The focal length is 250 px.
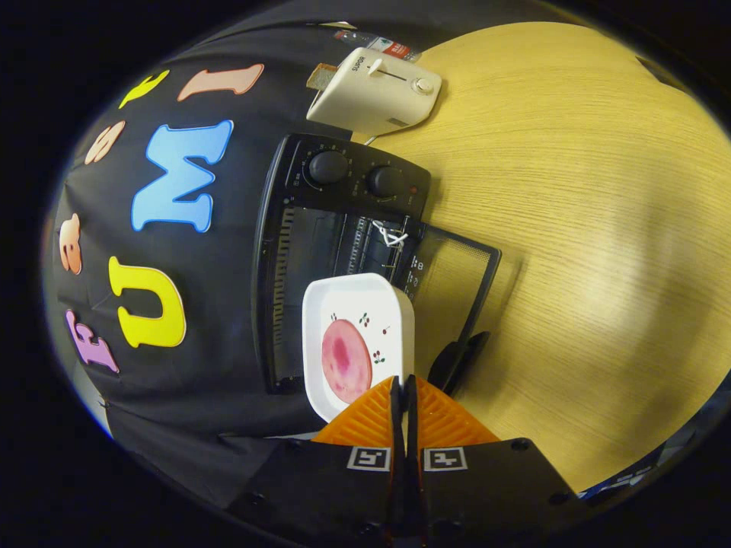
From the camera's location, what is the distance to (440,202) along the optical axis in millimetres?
272

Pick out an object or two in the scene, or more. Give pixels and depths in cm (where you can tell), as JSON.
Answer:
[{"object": "white plate", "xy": [358, 304]}, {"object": "pale wooden table", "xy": [601, 228], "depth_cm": 11.5}, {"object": "cream pop-up toaster", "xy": [375, 93]}, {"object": "black toaster oven", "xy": [343, 228]}]

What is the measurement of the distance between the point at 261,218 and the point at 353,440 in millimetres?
218

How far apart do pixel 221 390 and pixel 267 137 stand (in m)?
0.935

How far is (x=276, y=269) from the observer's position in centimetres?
24.9

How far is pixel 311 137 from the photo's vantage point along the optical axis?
7.94 inches

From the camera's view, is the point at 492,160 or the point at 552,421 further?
the point at 492,160

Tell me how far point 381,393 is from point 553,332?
0.471ft

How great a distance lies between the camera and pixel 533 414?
0.468 feet

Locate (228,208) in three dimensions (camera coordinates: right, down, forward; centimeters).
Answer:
(-39.3, -20.5, 58.1)

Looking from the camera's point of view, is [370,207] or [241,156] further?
[241,156]

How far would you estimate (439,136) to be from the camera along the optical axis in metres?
0.277

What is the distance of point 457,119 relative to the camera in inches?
9.80

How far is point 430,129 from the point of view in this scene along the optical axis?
29.3cm

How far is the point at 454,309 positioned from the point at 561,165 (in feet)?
0.652

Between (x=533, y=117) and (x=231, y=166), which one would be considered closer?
(x=533, y=117)

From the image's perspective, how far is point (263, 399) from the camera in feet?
2.389

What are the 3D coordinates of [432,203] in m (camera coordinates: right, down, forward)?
(0.080, -0.100, 0.282)
